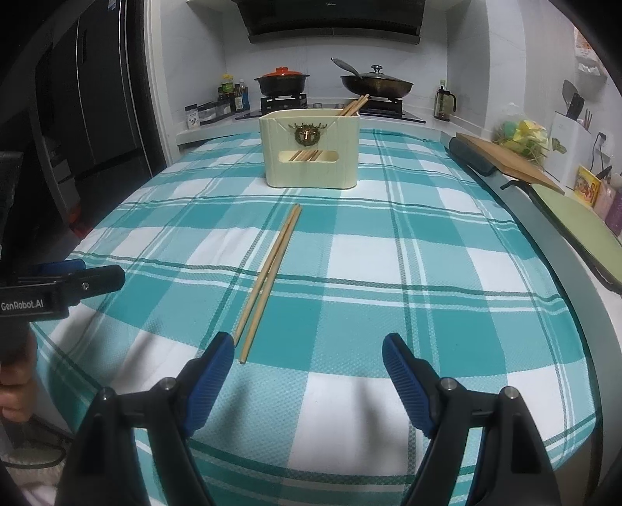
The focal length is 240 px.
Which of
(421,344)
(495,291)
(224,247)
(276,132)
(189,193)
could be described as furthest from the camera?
(189,193)

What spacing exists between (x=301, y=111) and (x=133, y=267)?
0.406 metres

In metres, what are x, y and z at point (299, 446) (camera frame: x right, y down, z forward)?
(-0.005, 0.116, 0.124)

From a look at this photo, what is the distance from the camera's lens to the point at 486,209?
0.337 m

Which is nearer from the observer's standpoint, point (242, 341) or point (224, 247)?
point (242, 341)

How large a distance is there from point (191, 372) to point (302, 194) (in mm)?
336

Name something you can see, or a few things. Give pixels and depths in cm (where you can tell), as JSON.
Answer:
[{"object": "wooden cutting board", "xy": [505, 160]}, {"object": "wok", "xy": [375, 84], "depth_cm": 70.1}, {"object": "green board", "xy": [575, 218]}, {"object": "red-lidded pot", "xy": [282, 80], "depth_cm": 78.2}, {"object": "dark fridge", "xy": [78, 97]}]

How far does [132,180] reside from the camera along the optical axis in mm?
875

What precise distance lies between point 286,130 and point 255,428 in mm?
374

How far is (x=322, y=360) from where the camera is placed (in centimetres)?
17.3

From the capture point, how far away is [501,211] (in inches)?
13.08

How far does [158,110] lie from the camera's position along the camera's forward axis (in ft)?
2.099

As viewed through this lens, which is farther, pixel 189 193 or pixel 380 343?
pixel 189 193

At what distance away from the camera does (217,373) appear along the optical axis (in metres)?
0.093

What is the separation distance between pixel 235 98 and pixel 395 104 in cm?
83.5

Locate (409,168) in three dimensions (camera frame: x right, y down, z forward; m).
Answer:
(0.223, -0.221, 0.457)

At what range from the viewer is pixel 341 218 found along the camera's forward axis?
31.5 cm

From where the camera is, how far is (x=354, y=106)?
1.181ft
